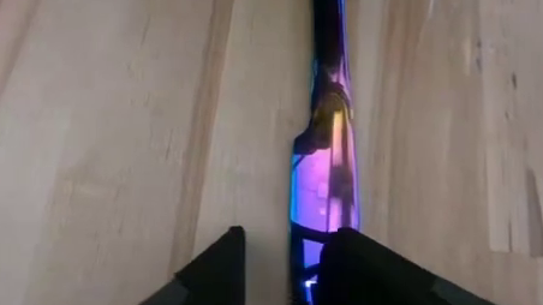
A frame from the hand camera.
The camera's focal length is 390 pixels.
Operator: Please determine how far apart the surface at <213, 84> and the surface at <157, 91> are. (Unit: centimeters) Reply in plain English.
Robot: Around 1.8 cm.
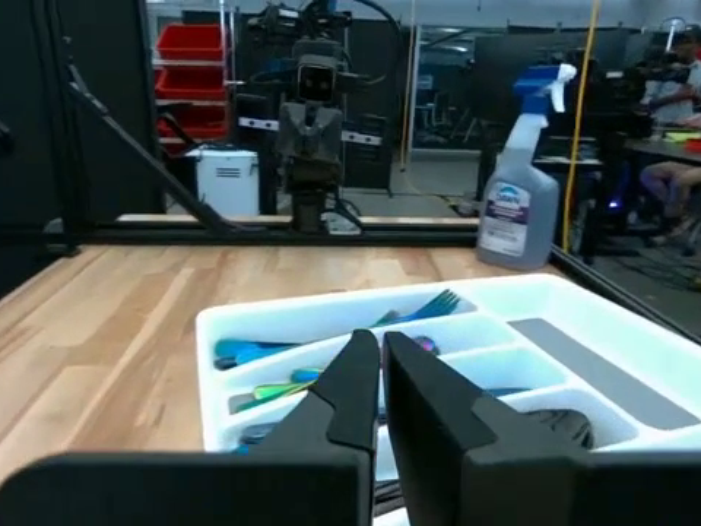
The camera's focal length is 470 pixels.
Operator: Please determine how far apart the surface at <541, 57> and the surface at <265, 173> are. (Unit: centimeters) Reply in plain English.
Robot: Around 153.8 cm.
